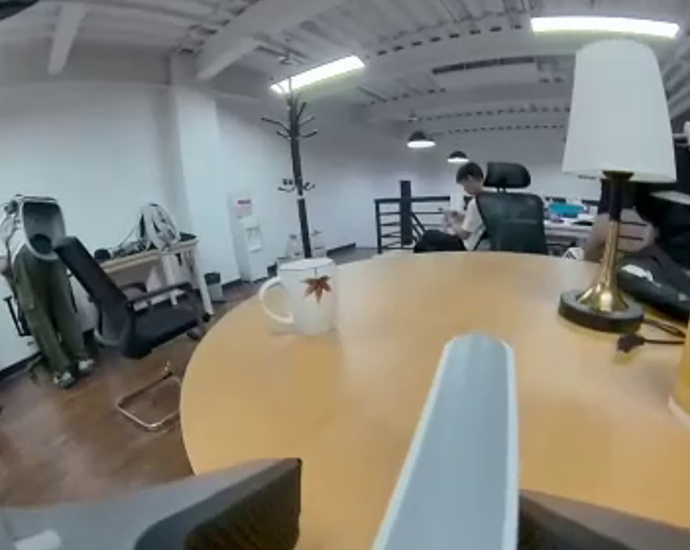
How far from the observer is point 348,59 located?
2.66 metres

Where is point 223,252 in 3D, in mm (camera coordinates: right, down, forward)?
(-1518, -303, 3674)

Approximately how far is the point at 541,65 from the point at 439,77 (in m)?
1.30

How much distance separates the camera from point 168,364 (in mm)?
1956

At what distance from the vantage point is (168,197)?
10.801ft

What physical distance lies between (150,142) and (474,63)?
386.7 centimetres

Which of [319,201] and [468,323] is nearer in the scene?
[468,323]

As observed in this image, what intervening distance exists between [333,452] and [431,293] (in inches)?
15.00

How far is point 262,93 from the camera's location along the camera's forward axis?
3996 millimetres

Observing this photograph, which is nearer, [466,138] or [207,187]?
[207,187]

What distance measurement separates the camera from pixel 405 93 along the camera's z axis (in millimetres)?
4848

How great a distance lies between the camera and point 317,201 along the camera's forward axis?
5102 millimetres

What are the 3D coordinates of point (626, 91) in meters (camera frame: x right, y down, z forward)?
(0.308, -0.232, 0.230)

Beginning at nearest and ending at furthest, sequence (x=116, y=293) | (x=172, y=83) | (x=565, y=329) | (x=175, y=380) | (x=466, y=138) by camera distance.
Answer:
(x=565, y=329), (x=116, y=293), (x=175, y=380), (x=172, y=83), (x=466, y=138)

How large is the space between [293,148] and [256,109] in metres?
3.03

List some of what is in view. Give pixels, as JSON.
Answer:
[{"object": "handle", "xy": [274, 303]}]

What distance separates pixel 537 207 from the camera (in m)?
1.67

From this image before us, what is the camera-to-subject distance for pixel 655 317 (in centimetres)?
30.3
